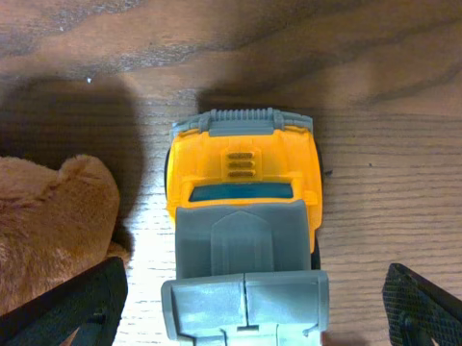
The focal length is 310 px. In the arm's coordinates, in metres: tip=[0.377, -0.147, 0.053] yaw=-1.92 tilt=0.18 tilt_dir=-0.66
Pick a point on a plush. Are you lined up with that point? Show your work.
Plush: pixel (32, 212)
Going straight down, the gripper lands at: (252, 286)
Error right in the picture: about -0.073 m
Error up in the picture: about 0.017 m
Picture right, in the arm's axes = (cos(yaw), sin(yaw)) = (cos(-1.92), sin(-1.92)) = (-0.342, -0.940)
Picture up, in the arm's axes = (-sin(yaw), cos(yaw)) = (0.940, -0.342)
Move = error right * picture right + error up * picture up = -0.073 * (-0.342, -0.940) + 0.017 * (0.940, -0.342) = (0.041, 0.063) m
Goal = tip + move = (0.377, -0.147) + (0.041, 0.063) = (0.418, -0.084) m
Length of the move = sqrt(0.041^2 + 0.063^2) = 0.075 m
Lined up (within 0.02 m)? 0.075 >= 0.02, so no
